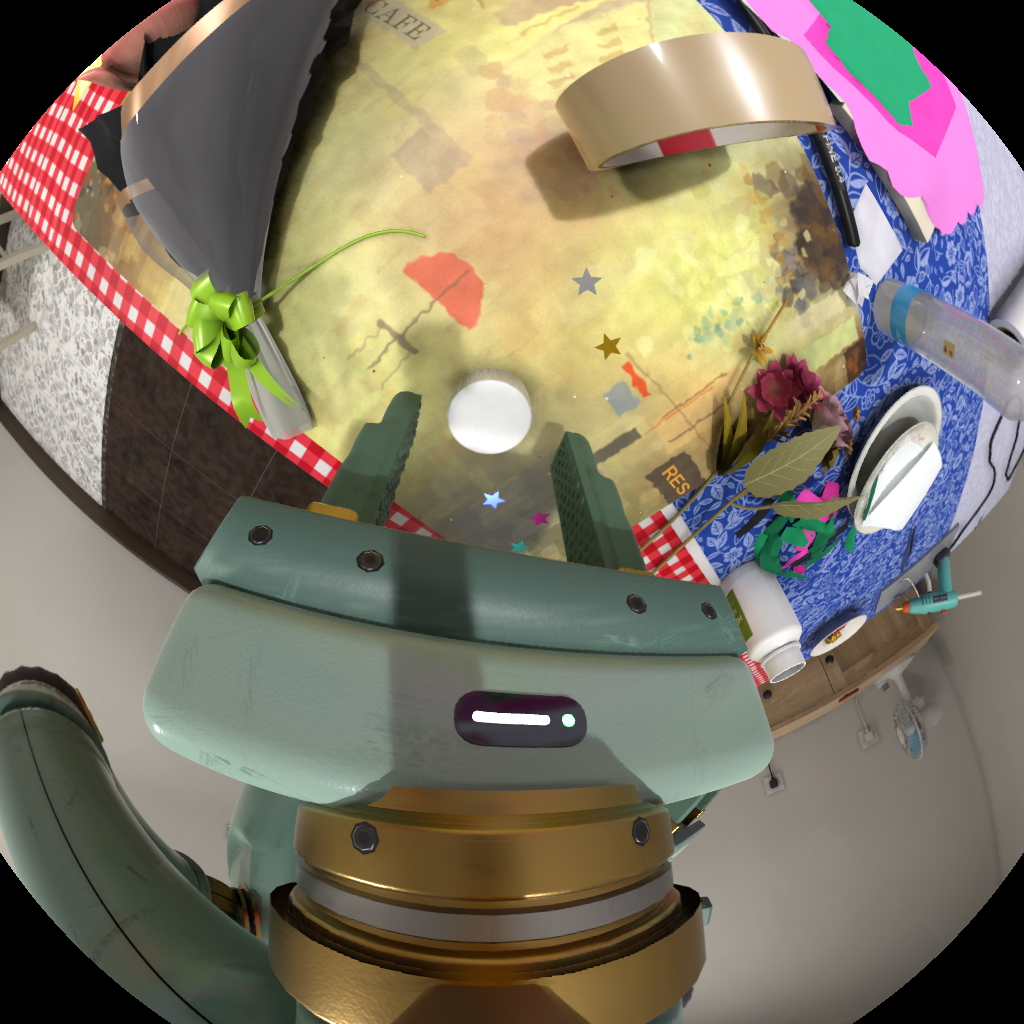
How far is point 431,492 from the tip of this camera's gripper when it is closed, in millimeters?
70

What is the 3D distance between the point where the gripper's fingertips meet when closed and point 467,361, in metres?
0.04

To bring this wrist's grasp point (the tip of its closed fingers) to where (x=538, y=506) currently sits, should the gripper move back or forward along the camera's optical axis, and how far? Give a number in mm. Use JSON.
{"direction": "forward", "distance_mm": 66}

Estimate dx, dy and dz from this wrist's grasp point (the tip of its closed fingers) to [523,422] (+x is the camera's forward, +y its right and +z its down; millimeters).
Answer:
(12, 14, -7)

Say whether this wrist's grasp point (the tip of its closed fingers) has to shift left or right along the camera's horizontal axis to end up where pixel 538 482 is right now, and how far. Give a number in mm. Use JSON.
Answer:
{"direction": "right", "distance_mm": 24}

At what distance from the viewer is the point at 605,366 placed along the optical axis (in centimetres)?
15.9

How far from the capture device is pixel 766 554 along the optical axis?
0.25 meters

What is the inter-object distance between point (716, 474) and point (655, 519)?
50 millimetres

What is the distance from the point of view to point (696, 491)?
215 millimetres

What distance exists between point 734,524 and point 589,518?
0.618ft

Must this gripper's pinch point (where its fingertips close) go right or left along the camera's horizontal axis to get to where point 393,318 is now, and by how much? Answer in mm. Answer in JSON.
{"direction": "left", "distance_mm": 42}

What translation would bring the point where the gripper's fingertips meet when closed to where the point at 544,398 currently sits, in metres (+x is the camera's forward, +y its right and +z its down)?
(0.021, 0.025, -0.021)

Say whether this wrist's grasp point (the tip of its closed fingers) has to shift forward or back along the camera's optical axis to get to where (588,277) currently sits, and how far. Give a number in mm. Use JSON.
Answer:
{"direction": "back", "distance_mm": 18}

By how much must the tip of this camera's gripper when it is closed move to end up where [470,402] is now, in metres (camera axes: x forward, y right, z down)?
(0.005, -0.009, -0.014)

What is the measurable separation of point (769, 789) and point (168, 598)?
2.96 m

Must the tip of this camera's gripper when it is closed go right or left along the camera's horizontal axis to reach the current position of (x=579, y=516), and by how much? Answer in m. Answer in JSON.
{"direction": "right", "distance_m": 0.031}

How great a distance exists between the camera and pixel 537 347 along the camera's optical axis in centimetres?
15.3

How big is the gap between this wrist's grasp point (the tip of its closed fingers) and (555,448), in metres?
0.05

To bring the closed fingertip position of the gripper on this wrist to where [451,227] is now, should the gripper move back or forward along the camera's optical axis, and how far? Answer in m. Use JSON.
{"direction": "back", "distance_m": 0.034}

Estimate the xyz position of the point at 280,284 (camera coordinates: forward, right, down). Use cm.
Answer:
(12.1, -10.3, -10.1)
